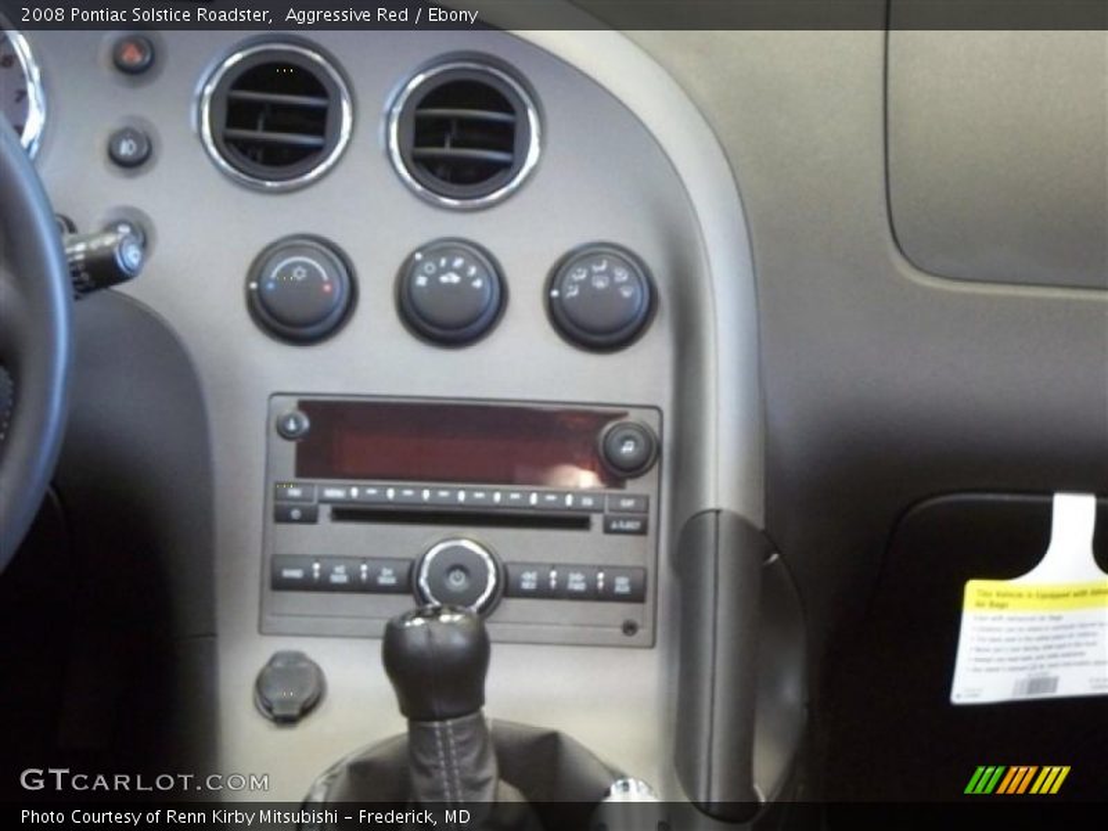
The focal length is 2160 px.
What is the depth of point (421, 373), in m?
1.046
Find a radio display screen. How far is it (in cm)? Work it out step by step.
Pixel: (454, 445)
Edges: (302, 439), (599, 450)
Size in pixels = √((599 − 302)² + (450 − 439)²) = 297 px
Actual size ≈ 14.3 cm
Depth = focal length × actual size / size in pixels = 2160 × 14.3 / 297 = 104.0 cm
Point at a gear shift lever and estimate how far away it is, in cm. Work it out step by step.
Pixel: (443, 704)
Edges: (428, 607), (459, 803)
Size in pixels = √((459 − 428)² + (803 − 607)²) = 198 px
Actual size ≈ 8.4 cm
Depth = focal length × actual size / size in pixels = 2160 × 8.4 / 198 = 91.6 cm
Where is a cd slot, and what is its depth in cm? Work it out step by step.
Pixel: (459, 517)
Edges: (331, 511), (592, 522)
Size in pixels = √((592 − 331)² + (522 − 511)²) = 261 px
Actual size ≈ 12.6 cm
Depth = focal length × actual size / size in pixels = 2160 × 12.6 / 261 = 104.3 cm
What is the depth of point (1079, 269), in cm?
107.4
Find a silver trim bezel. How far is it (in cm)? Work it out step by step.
Pixel: (269, 182)
Edges: (200, 118), (352, 117)
Size in pixels = √((352 − 200)² + (118 − 117)²) = 152 px
Actual size ≈ 7.4 cm
Depth = focal length × actual size / size in pixels = 2160 × 7.4 / 152 = 105.2 cm
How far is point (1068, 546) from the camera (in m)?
1.102
